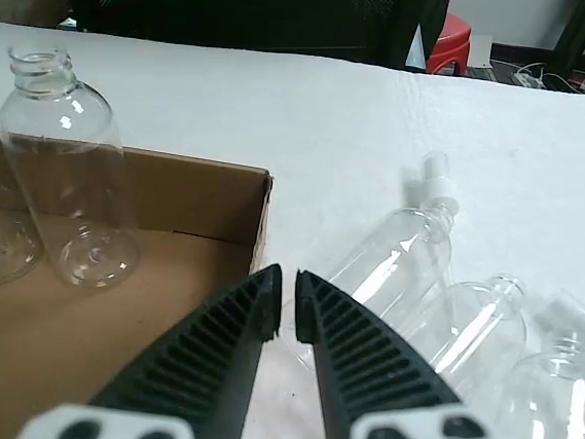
What's the distance to point <341, 4> from the camera position? No need to be exact.
Answer:
56 centimeters
How far from the camera would you say the uncapped bottle at <481, 329> is? No need to be exact.
Answer:
24 centimeters
Could you tell me how far apart point <341, 4> and the uncapped bottle at <481, 329> really are? No need to be exact.
Answer:
45 centimeters
Is point <150, 423> set back farther from the camera than point <143, 254>? (yes/no)
Answer:
no
What is the true 3D distance from point <461, 149> to point <143, 254>? No need to be exact.
Answer:
25 centimeters
What's the as-the-crow-flies distance from point <47, 194> to point <150, 423>? No need to be exact.
Answer:
16 centimeters
Do you think point <510, 136> or point <47, 194> is closer to the camera?
Answer:
point <47, 194>
